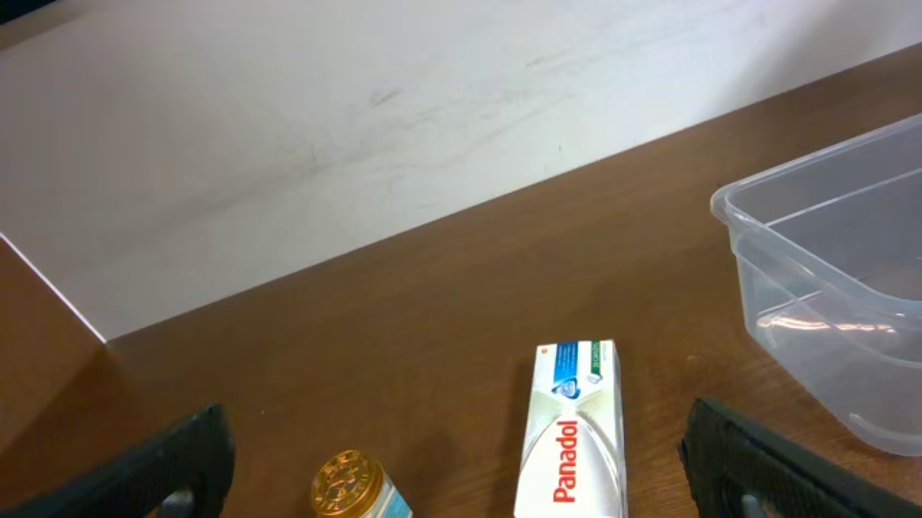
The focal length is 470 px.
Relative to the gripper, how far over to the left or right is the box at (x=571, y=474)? right by 5.6 centimeters
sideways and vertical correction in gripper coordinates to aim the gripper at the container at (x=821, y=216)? right by 21.9 centimeters / down by 2.7 centimeters
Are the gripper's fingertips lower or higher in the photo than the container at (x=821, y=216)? lower
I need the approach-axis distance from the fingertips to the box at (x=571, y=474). 9.2 centimeters
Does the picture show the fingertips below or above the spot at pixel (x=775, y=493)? above
